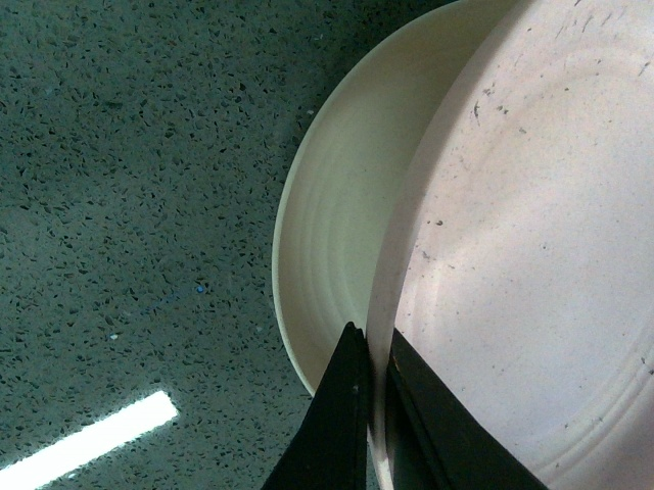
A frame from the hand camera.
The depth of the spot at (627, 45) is 120 mm.
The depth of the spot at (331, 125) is 163 mm.
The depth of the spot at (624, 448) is 172 mm.
